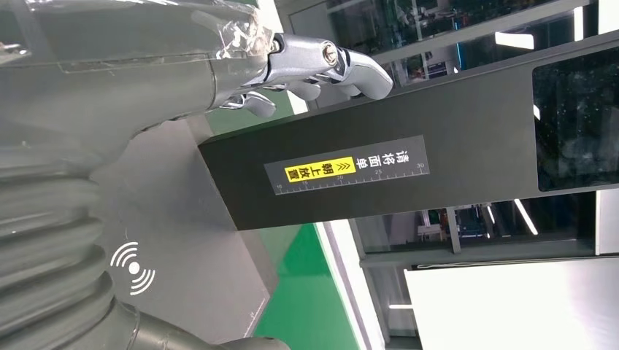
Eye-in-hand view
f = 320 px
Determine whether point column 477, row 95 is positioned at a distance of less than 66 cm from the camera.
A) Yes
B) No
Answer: A
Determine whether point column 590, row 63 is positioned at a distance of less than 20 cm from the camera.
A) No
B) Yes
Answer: A
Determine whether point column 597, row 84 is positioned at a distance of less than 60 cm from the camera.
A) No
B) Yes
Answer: B
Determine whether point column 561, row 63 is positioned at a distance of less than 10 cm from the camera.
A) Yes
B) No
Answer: B
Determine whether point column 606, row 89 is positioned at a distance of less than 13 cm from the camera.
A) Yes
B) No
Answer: B
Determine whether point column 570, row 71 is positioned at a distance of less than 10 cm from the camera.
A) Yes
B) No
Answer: B
